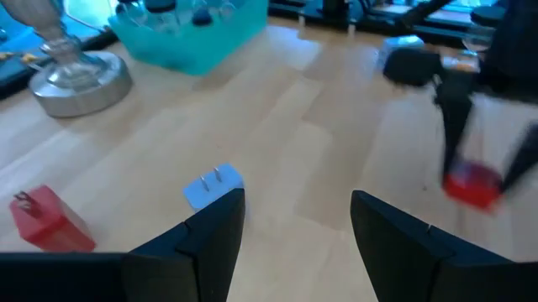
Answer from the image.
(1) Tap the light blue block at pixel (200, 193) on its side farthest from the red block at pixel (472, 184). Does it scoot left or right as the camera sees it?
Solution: right
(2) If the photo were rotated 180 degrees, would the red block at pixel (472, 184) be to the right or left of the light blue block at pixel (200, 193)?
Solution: left
